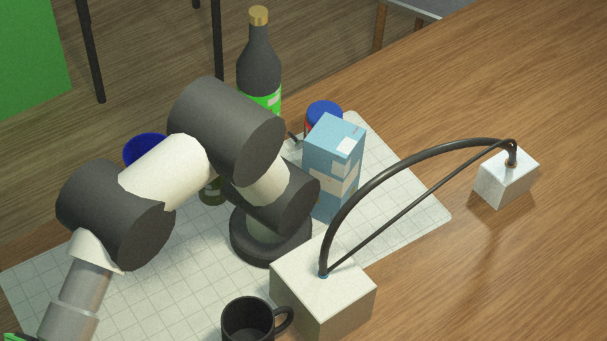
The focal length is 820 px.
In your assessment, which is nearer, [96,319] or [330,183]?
[96,319]

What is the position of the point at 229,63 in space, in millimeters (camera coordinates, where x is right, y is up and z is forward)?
(-246, 354, 2733)

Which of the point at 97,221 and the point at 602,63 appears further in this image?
the point at 602,63

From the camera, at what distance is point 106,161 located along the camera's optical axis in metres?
1.073

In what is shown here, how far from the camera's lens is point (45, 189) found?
2.378m

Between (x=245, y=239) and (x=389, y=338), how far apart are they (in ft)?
0.910

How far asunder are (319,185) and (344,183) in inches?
1.82

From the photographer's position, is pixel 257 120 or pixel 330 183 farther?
pixel 330 183

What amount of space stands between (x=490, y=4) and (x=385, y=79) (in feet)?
1.118

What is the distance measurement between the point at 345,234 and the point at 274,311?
0.243 meters

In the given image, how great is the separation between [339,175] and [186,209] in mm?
290

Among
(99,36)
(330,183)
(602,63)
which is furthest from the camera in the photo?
(99,36)

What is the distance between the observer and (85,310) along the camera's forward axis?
3.360 ft

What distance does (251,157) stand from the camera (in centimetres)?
103.0

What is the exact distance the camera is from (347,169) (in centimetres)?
127.6

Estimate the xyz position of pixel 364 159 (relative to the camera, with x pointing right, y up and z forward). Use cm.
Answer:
(11.1, 2.0, 148.9)

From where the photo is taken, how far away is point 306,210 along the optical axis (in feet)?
4.219

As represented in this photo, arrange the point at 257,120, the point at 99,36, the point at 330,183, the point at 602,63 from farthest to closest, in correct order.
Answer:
the point at 99,36 → the point at 602,63 → the point at 330,183 → the point at 257,120

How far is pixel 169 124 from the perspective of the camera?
104.6cm

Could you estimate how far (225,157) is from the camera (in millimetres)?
1007

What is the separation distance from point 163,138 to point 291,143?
248 millimetres

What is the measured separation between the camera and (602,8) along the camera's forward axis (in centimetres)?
178.5

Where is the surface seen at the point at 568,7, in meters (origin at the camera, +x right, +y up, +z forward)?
(0.573, 0.354, 1.784)
